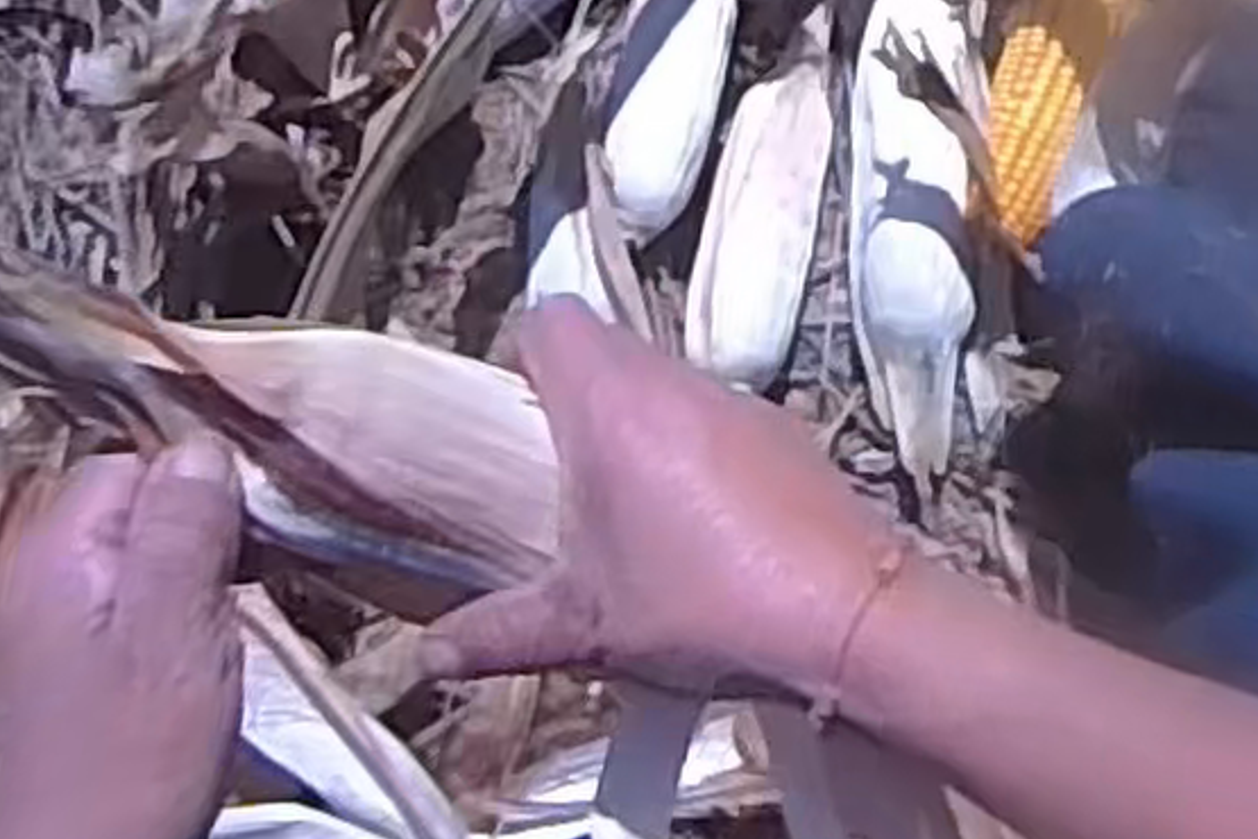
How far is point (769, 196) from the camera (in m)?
0.831
